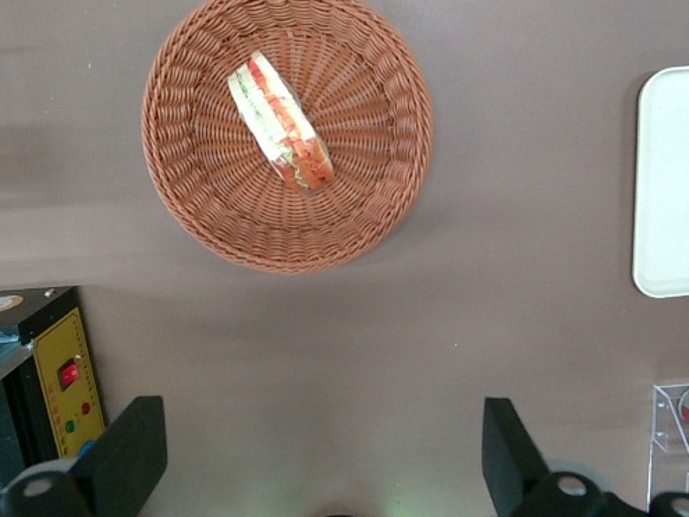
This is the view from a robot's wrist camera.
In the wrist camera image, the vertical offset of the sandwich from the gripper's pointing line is 9.7 cm up.
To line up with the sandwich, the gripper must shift left.
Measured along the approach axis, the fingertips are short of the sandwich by 34.8 cm.
